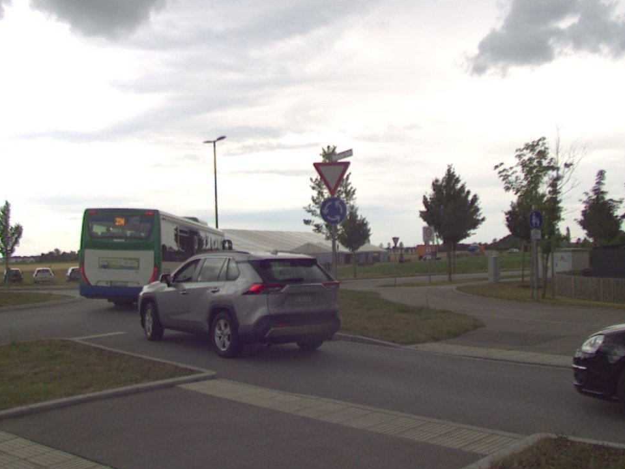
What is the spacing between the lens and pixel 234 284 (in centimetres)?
981

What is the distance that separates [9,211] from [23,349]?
121ft

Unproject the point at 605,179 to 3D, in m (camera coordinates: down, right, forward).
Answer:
(-3.15, 17.57, 41.02)

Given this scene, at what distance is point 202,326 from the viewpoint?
10.5 m

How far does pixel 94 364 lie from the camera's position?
8.82m

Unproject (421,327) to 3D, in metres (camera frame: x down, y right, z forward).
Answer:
(1.99, 2.37, 14.47)

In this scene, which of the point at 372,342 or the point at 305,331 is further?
the point at 372,342

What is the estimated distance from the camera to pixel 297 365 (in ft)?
30.6

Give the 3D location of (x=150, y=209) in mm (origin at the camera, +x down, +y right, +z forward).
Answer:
(-697, -4722, 18621)

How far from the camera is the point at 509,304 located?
822 inches

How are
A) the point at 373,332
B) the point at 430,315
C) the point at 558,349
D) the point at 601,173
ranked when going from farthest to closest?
the point at 601,173 → the point at 430,315 → the point at 373,332 → the point at 558,349

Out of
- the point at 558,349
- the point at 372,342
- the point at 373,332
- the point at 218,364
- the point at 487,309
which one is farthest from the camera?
the point at 487,309

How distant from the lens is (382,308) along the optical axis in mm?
20817

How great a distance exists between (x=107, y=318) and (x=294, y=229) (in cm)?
590

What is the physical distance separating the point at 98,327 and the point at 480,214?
29.6m

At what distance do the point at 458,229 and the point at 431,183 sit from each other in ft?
10.1

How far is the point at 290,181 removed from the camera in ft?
47.1

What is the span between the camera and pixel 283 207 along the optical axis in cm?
1436

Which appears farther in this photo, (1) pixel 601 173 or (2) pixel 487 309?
(1) pixel 601 173

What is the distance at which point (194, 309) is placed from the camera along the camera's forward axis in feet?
34.5

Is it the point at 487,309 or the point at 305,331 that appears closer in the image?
the point at 305,331

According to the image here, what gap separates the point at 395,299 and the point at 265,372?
1635cm

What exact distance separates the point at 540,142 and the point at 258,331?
28.0 metres
